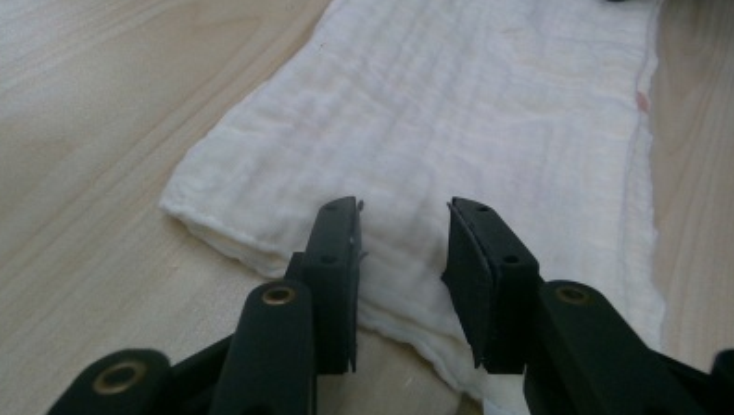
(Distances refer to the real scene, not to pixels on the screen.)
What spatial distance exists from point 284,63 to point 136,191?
0.070 metres

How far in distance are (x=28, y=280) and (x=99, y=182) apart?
3.0 centimetres

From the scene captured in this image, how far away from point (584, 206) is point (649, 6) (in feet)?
0.528

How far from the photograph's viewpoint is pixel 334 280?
7.1 centimetres

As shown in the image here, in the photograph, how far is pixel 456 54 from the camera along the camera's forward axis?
169 mm

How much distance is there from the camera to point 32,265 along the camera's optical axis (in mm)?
99

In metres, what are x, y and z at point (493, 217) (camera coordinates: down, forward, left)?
(0.002, 0.089, -0.028)

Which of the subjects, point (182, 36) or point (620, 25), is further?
point (620, 25)

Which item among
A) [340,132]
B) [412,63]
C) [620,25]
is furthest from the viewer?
[620,25]

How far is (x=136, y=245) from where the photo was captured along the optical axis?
0.106 metres

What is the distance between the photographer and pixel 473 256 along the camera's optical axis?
0.081 meters

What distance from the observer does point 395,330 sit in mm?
101

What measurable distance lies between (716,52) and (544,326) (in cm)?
24.1

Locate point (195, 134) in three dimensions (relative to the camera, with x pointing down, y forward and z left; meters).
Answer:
(-0.023, 0.126, 0.054)

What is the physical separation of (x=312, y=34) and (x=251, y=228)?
93mm

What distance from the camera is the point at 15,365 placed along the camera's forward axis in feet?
0.292

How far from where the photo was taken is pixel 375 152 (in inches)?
5.00

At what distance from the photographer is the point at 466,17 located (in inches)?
7.22

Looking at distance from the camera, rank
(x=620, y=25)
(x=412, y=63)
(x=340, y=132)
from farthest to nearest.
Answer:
1. (x=620, y=25)
2. (x=412, y=63)
3. (x=340, y=132)

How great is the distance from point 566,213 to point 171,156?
0.424 ft

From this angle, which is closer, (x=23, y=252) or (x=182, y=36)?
(x=23, y=252)

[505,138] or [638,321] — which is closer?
[638,321]

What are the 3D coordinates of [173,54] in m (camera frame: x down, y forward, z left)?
(-0.054, 0.140, 0.068)
